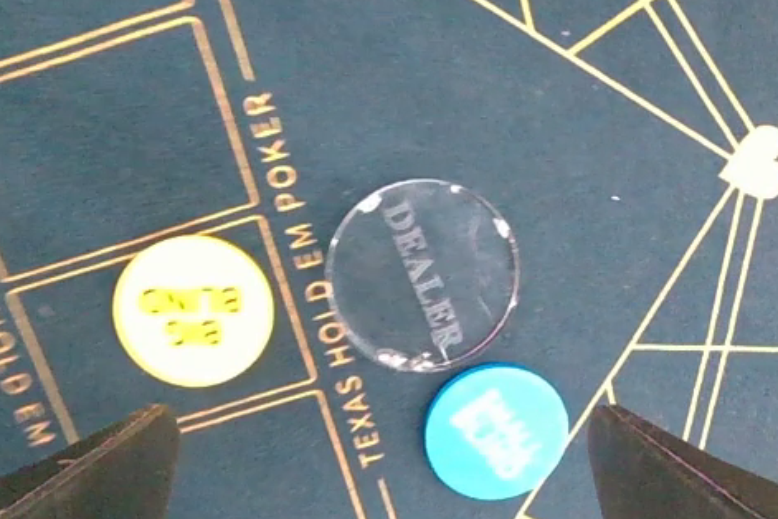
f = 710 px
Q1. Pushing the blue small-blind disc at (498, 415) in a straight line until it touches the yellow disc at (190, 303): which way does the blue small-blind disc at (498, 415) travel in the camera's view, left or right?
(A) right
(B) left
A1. (B)

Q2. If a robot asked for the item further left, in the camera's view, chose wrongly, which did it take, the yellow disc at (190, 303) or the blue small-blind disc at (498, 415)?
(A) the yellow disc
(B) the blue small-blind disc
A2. (B)

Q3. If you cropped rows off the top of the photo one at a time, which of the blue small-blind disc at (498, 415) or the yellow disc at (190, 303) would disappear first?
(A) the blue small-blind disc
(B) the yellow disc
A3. (B)

